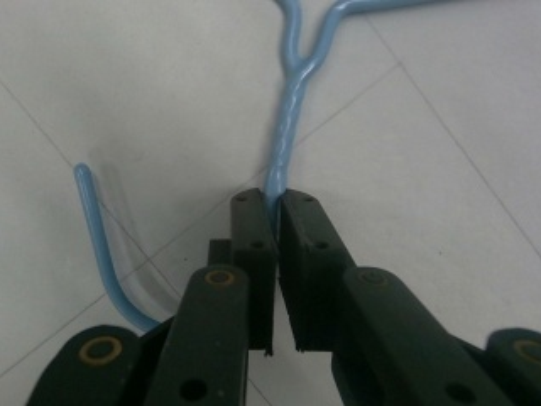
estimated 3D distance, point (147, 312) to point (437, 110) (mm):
104
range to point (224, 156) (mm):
106
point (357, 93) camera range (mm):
107
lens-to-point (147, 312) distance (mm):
111
